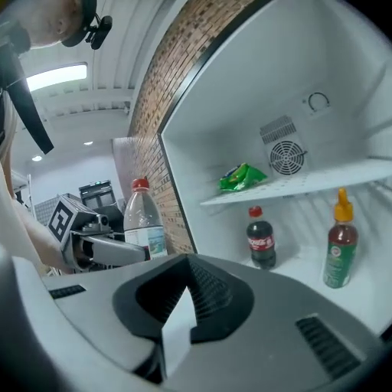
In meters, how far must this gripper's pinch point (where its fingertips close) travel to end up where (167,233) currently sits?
1.446

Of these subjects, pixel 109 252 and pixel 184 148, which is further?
pixel 184 148

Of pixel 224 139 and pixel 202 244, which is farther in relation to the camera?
pixel 224 139

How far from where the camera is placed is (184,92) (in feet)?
0.513

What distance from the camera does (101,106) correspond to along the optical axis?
49.31 inches

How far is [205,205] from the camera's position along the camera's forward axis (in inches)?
11.76

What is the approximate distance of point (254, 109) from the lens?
0.748 ft

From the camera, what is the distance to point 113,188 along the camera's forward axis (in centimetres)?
428.1

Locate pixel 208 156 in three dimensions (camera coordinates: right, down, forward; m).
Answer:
(0.037, -0.114, 0.324)

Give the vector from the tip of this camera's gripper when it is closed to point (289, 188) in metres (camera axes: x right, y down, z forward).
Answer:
(0.140, -0.063, 0.027)

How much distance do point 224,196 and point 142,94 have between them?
1.556 meters

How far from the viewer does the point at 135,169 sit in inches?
74.80

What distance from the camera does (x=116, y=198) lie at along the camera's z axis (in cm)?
433.8

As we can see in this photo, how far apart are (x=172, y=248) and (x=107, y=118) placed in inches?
92.99

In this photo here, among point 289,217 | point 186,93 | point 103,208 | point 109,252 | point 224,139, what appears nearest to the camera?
point 109,252

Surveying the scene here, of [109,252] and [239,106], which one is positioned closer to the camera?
[109,252]

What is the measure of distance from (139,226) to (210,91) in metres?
0.245

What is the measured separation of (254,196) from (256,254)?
165 mm

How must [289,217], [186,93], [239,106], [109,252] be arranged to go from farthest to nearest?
[289,217]
[239,106]
[186,93]
[109,252]

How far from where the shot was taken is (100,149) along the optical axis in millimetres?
3946

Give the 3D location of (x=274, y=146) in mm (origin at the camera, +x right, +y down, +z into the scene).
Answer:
(195, -121, 246)

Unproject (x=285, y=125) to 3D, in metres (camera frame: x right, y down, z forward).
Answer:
(0.210, -0.163, 0.209)

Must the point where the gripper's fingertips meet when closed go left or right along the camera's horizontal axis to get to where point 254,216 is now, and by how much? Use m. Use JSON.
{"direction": "right", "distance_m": 0.145}

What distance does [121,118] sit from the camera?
153.2cm

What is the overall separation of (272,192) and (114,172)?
5612mm

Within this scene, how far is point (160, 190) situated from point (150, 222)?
114.1cm

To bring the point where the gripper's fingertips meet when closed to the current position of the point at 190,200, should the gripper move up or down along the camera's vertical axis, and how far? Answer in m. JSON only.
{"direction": "up", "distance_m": 0.042}
